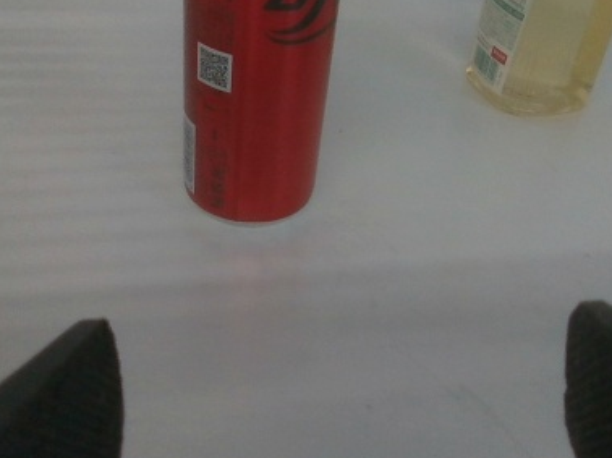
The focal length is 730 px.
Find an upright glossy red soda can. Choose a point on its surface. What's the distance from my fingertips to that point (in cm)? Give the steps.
Where the fingertips would meet: at (346, 369), depth ≈ 11.9 cm
Upright glossy red soda can: at (263, 49), depth ≈ 25.0 cm
Ahead = object depth − fingertip depth = 25.0 − 11.9 = 13.1 cm
Right of the fingertips ≈ -2.4 cm
Down from the fingertips ≈ -7.5 cm
Total distance = √(ahead² + right² + down²) = √(13.1² + (-2.4)² + (-7.5)²) = 15.3 cm
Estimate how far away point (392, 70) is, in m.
0.45
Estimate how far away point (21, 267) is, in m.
0.28
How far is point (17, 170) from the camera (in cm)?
33.2
